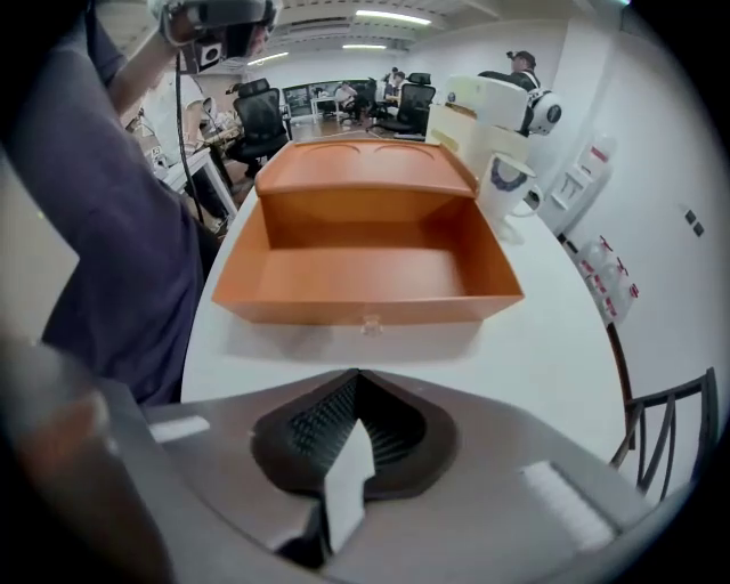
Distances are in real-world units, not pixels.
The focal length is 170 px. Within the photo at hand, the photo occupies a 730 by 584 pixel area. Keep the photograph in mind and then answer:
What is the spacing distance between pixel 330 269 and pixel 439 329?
0.411 feet

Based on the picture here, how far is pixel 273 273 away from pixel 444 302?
6.84 inches

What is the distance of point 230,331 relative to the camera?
0.152 meters

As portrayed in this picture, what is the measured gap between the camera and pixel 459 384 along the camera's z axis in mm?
129

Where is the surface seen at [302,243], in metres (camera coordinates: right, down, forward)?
(-0.072, -0.051, 0.195)

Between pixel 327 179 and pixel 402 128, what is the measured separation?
265.2 centimetres

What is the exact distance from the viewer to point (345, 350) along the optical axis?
146mm

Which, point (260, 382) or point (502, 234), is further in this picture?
point (502, 234)

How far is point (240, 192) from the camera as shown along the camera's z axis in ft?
6.028

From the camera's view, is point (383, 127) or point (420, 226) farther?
point (383, 127)

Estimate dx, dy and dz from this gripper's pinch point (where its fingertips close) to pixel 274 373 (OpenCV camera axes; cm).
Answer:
(-7.3, 2.6, 2.9)

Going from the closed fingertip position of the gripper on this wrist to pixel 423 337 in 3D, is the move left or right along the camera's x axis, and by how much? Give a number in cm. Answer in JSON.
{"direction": "right", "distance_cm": 6.3}

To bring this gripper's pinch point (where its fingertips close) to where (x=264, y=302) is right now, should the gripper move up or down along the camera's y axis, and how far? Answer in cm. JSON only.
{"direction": "up", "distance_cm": 4.0}

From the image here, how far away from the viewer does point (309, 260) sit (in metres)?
0.184

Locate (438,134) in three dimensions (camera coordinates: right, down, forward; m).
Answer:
(0.159, -0.321, 0.273)

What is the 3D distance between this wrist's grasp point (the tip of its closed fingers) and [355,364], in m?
0.037

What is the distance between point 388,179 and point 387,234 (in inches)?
2.44

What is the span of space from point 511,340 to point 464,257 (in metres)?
0.107

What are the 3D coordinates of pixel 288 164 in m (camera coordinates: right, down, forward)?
(-0.098, -0.159, 0.186)

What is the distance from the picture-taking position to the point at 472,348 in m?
0.144

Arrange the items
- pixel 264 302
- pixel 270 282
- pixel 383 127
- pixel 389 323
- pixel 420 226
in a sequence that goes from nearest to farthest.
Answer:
pixel 264 302 → pixel 389 323 → pixel 270 282 → pixel 420 226 → pixel 383 127

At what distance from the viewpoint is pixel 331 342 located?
0.490ft

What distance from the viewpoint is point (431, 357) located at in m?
0.142

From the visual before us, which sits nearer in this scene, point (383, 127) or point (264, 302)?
point (264, 302)

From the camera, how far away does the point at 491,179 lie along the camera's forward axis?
19.9cm

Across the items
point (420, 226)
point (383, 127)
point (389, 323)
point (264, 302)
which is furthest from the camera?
point (383, 127)

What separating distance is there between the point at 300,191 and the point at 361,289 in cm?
12.2
